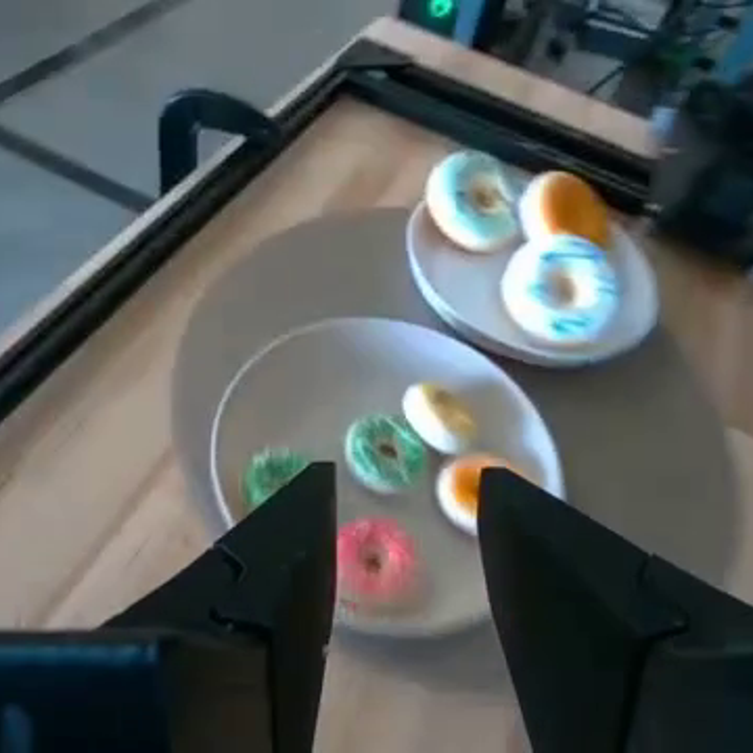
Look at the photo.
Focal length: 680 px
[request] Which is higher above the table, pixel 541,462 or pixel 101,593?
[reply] pixel 541,462
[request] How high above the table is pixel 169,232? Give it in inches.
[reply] 0.6 in
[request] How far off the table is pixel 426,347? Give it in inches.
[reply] 1.1 in
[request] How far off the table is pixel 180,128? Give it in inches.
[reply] 0.7 in
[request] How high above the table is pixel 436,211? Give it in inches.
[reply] 1.3 in
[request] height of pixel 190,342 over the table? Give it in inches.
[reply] 0.0 in
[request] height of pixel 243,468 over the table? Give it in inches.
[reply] 0.8 in
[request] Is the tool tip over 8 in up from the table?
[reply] yes
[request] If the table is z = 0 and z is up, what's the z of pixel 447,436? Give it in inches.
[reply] 1.3 in
